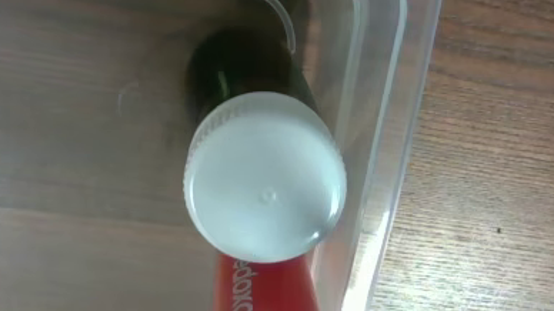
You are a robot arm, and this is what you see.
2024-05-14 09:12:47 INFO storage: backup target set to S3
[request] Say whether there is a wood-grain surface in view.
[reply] Yes, a wood-grain surface is in view.
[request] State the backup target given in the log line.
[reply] The backup target is S3.
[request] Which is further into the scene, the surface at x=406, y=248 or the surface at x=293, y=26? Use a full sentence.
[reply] When the surface at x=406, y=248 and the surface at x=293, y=26 are compared by camera distance, the farther is the surface at x=406, y=248.
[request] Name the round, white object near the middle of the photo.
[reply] It is a white plastic cap.
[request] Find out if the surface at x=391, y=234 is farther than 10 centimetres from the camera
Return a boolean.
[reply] True
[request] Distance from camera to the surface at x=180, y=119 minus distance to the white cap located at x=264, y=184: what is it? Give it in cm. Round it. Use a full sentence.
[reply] Taking the white cap located at x=264, y=184 as the reference, the surface at x=180, y=119 is farther away by 12 centimetres.
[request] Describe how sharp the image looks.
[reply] Somewhat blurry and soft.
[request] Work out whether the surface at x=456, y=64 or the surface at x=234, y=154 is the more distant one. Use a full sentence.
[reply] Seen from the camera, of the surface at x=456, y=64 and the surface at x=234, y=154 the further one is the surface at x=456, y=64.
